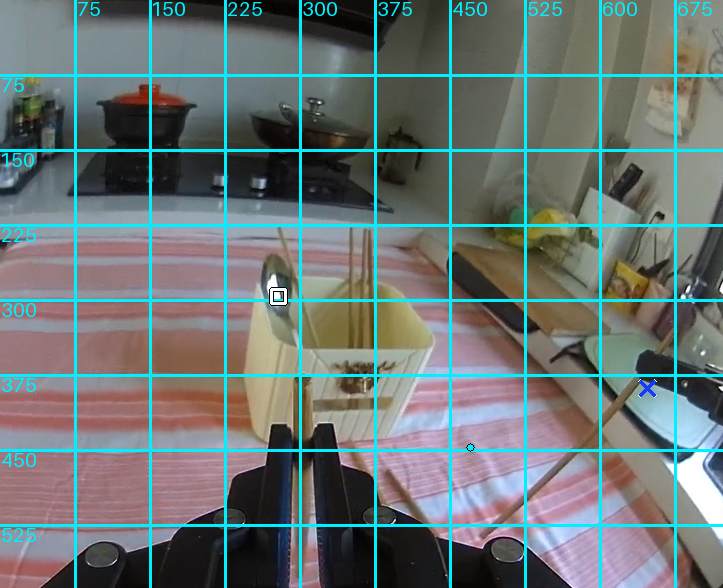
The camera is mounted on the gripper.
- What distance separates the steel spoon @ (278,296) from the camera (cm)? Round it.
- roughly 39cm
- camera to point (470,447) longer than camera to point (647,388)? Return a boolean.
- false
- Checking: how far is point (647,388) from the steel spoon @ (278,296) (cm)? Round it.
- roughly 61cm
